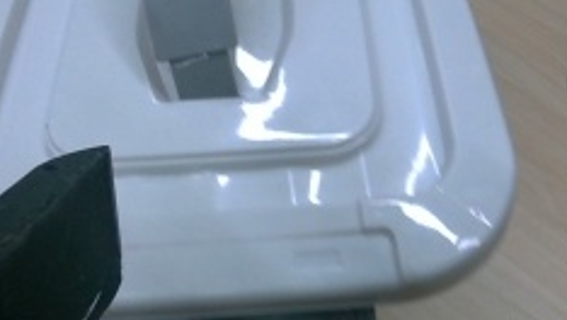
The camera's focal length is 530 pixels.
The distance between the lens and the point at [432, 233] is 13.2 cm.
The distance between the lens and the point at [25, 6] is 18.1 cm.
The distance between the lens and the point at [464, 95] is 15.1 cm.
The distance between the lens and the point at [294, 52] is 16.4 cm.
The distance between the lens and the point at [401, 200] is 13.8 cm.
